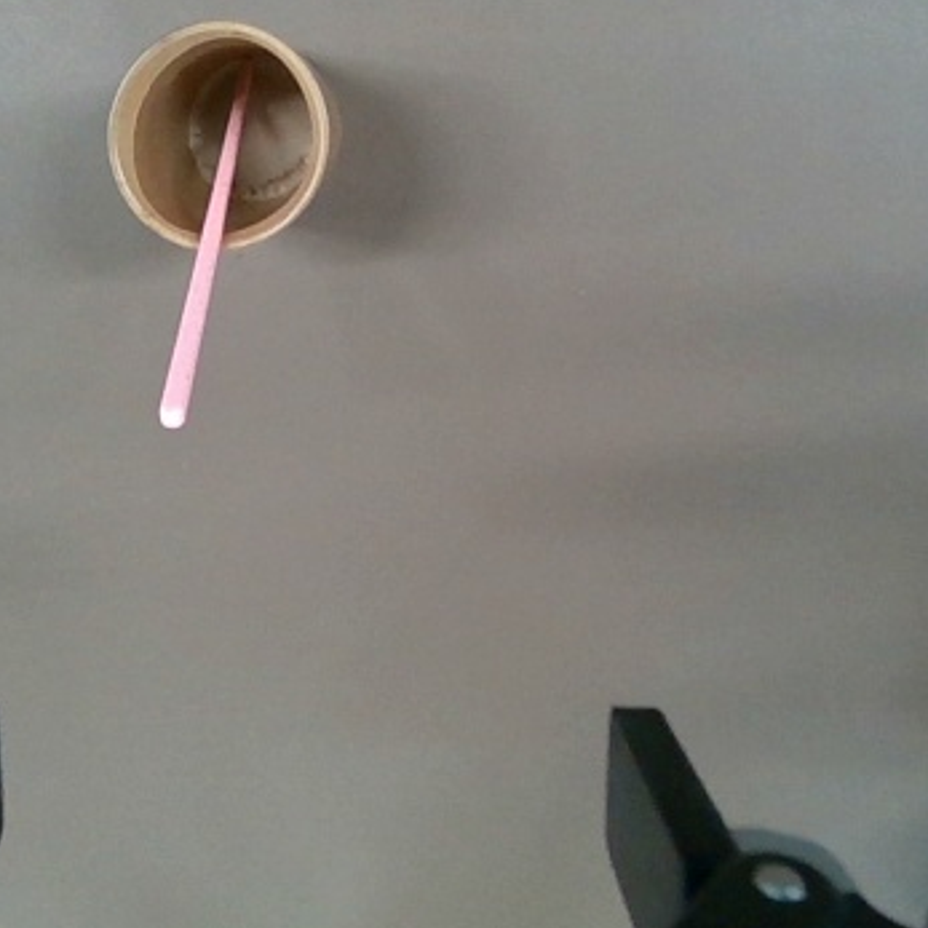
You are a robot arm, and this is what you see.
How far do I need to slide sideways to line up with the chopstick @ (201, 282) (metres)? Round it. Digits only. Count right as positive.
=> -0.05
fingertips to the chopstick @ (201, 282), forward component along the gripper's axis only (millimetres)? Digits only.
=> 200
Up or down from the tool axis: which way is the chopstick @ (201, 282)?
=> up
